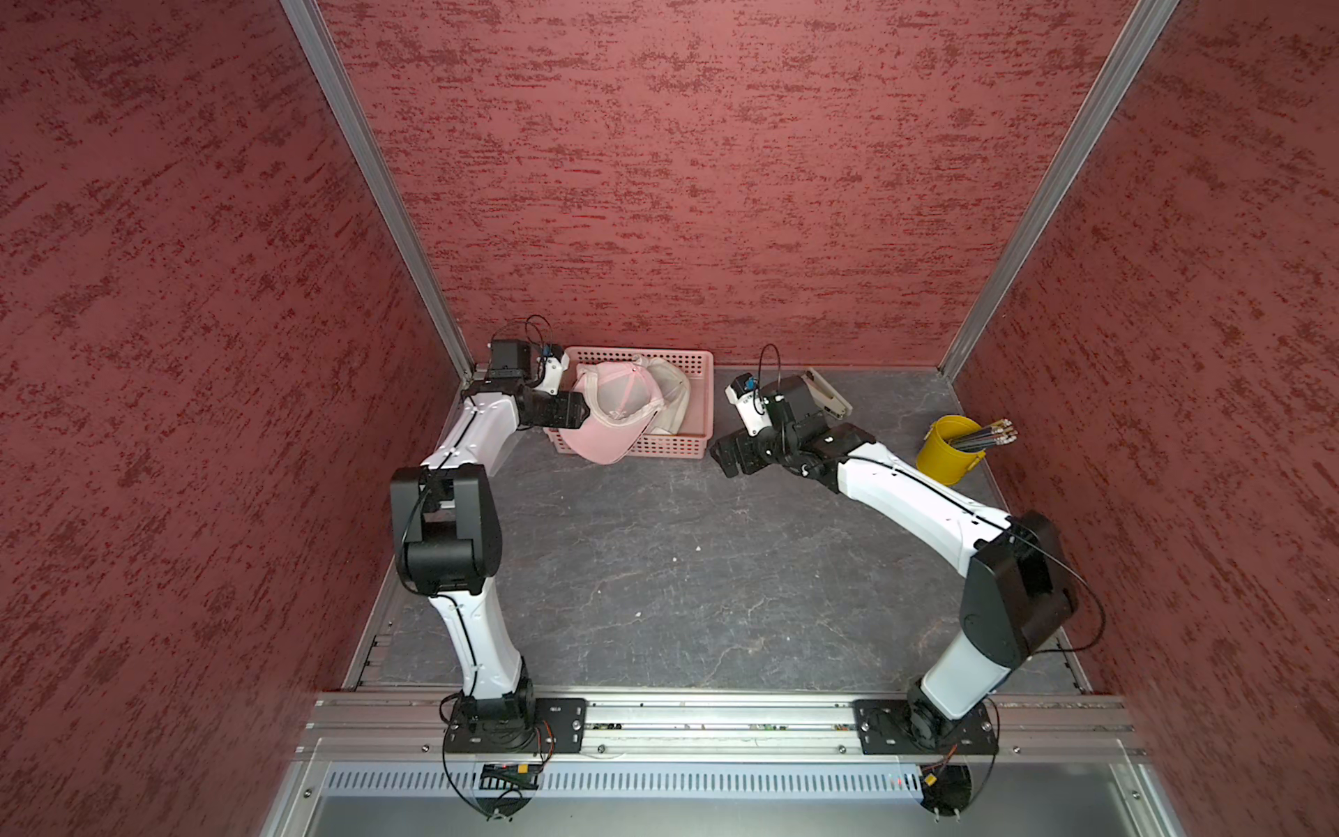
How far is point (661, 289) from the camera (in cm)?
109.9
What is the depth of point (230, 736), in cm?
62.6
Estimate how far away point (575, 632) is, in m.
0.846
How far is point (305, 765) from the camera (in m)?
0.729
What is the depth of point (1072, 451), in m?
0.882
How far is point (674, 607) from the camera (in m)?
0.874
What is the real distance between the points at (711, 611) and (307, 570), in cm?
62.7
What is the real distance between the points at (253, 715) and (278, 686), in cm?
4.3
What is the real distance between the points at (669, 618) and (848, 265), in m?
0.780
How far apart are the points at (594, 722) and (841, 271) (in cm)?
94.8
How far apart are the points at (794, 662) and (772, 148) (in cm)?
85.7
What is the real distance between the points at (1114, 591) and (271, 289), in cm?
131.6
